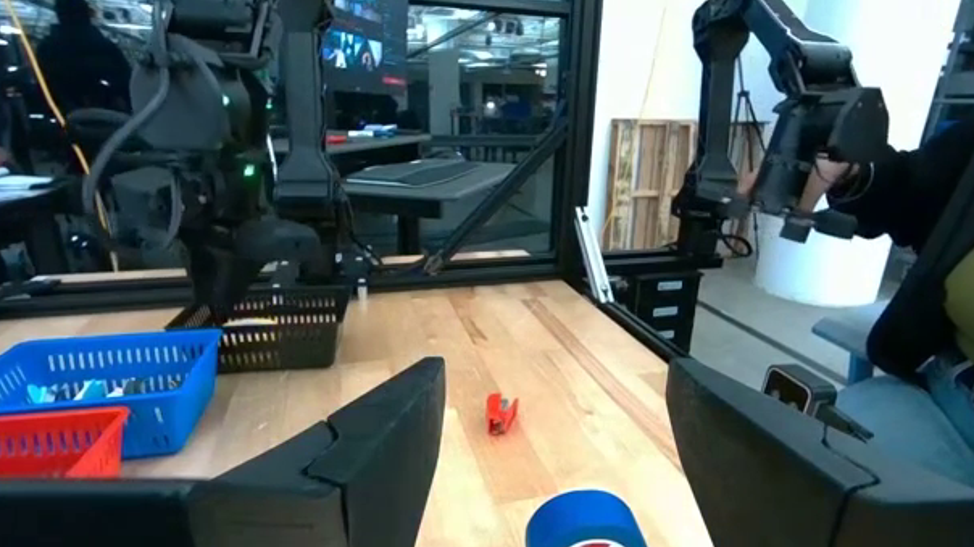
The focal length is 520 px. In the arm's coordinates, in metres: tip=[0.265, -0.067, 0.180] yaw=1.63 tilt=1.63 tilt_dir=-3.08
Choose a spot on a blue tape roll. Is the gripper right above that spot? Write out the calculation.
Blue tape roll: pixel (586, 517)
Going straight down, the gripper lands: below the image
Gap right in the image ~ 0.035 m
Gap up in the image ~ 0.120 m
Image right, in the arm's axes = (cos(yaw), sin(yaw)) = (cos(1.63), sin(1.63)) = (-0.059, 0.998)
Image up, in the arm's axes = (-sin(yaw), cos(yaw)) = (-0.998, -0.059)
Move = gap right * image right + gap up * image up = 0.035 * (-0.059, 0.998) + 0.120 * (-0.998, -0.059) = (-0.122, 0.028) m
New position = tip + move = (0.265, -0.067) + (-0.122, 0.028) = (0.143, -0.039) m
Distance to move = sqrt((-0.122)**2 + 0.028**2) = 0.125 m
Lined up (within 0.02 m)? 0.125 >= 0.02, so no
